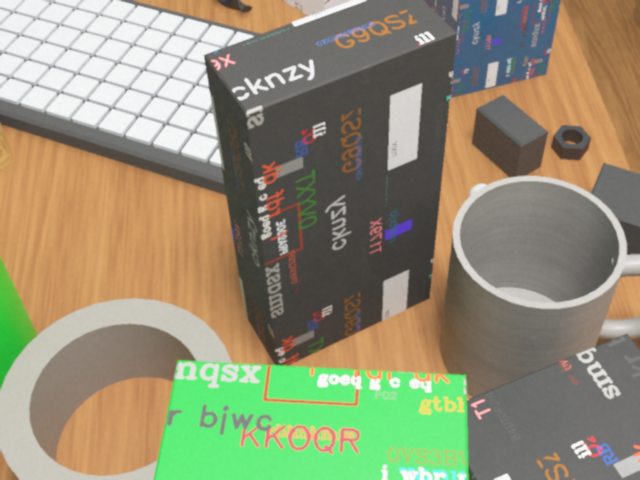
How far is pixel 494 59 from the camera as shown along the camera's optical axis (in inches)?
22.99

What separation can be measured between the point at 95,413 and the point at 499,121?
273 mm

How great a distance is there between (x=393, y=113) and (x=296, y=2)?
30.4 centimetres

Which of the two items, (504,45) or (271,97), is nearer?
(271,97)

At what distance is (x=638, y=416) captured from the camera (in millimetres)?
350

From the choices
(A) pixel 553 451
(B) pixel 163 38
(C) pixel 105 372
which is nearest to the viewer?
(A) pixel 553 451

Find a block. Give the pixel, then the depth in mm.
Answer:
(509, 137), 533 mm

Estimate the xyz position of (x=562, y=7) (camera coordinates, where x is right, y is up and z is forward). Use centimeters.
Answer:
(16.8, 16.1, 65.4)

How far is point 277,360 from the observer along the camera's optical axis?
1.534 feet

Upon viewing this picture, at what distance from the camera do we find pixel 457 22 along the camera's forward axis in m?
0.553

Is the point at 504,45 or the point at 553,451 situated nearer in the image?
the point at 553,451

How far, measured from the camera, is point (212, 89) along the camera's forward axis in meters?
0.369

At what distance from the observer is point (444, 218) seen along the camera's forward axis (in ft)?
1.758

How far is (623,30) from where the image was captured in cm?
207.4

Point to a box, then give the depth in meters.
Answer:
(333,167), 0.384 meters

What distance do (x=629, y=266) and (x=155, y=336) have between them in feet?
0.717

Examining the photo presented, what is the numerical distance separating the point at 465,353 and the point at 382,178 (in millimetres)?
97

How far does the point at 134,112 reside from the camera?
57.5cm

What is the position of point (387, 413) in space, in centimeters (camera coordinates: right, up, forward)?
(1.9, -5.0, 27.1)
